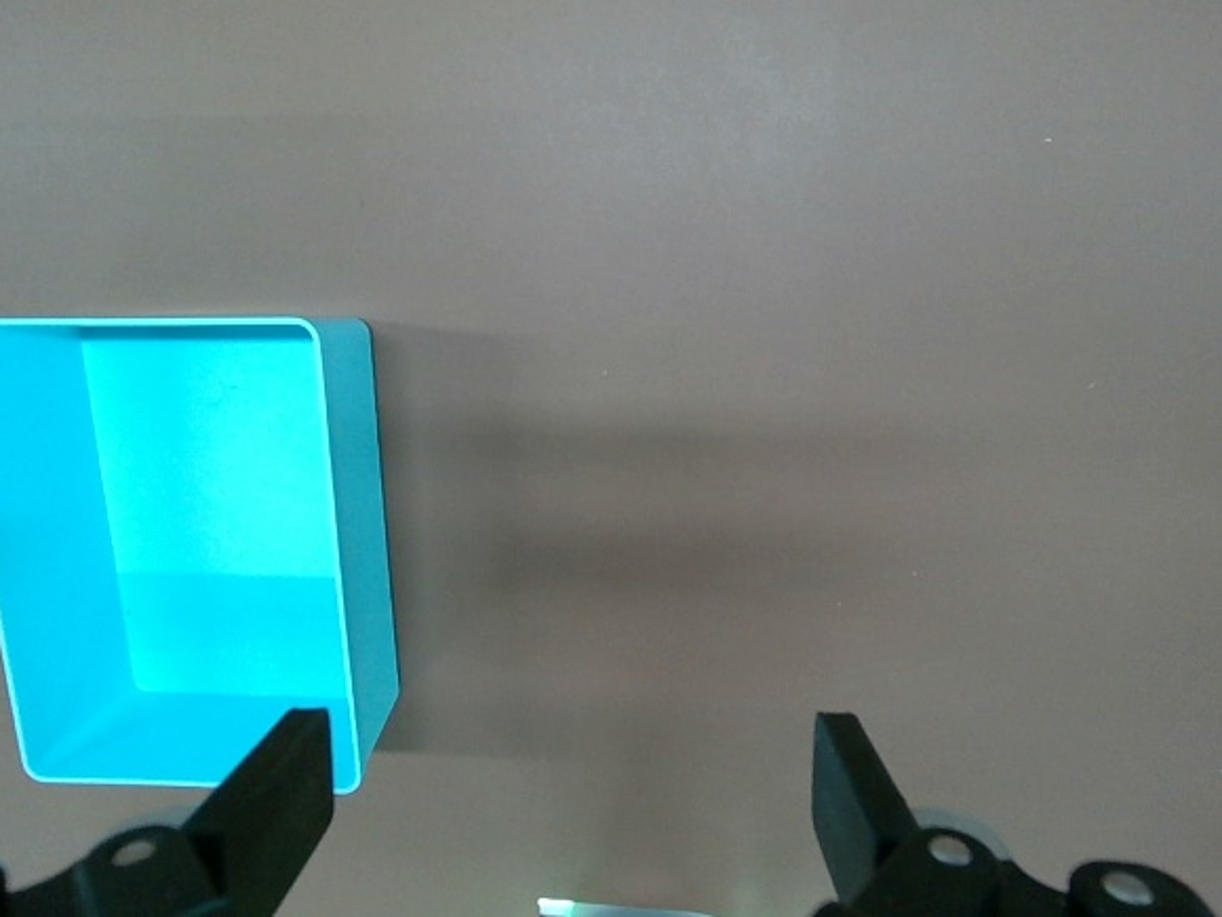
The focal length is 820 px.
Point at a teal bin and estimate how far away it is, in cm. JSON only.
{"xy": [173, 475], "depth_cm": 62.1}
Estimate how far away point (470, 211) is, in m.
0.562
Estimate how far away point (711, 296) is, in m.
0.561
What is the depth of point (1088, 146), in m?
0.522
